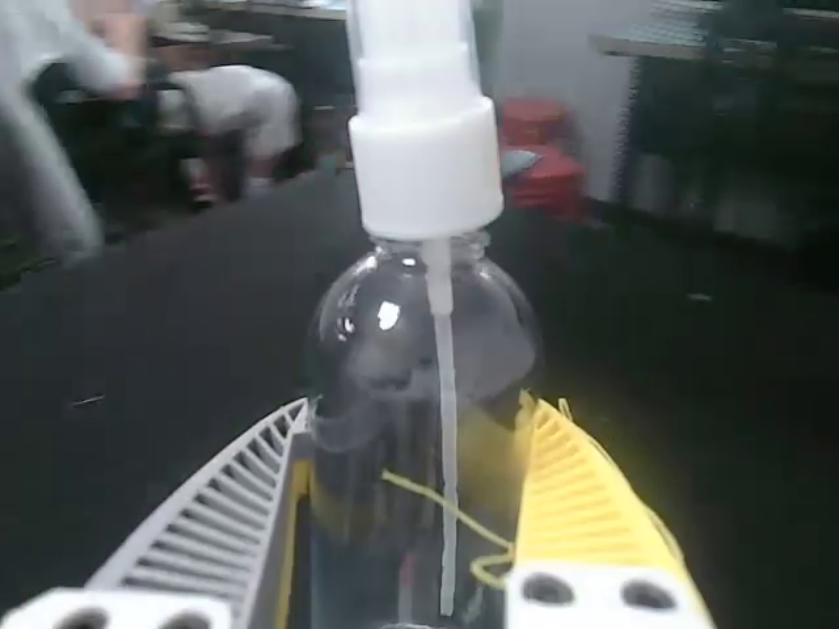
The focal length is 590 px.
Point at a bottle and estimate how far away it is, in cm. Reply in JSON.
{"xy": [424, 357], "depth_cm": 9.5}
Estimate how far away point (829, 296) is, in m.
0.378
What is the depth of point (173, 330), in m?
0.339
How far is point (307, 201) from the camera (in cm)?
50.1
